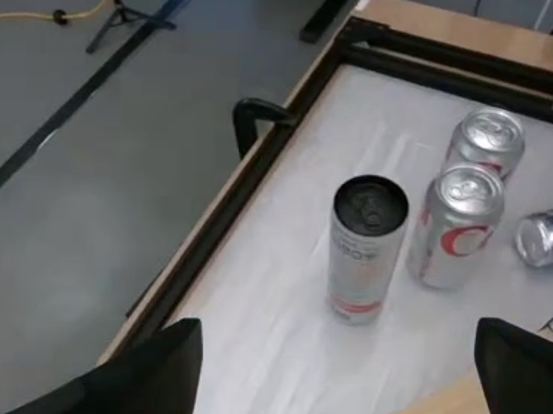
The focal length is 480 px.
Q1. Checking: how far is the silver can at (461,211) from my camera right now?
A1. In camera coordinates, the silver can at (461,211) has a depth of 38.0 centimeters.

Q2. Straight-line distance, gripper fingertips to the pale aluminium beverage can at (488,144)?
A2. Distance from the fingertips to the pale aluminium beverage can at (488,144): 36.5 centimeters.

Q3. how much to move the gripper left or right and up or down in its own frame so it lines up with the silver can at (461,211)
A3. The alignment correction needed for the silver can at (461,211) in the end effector's frame is 12.5 centimeters to the right and 4.2 centimeters down.

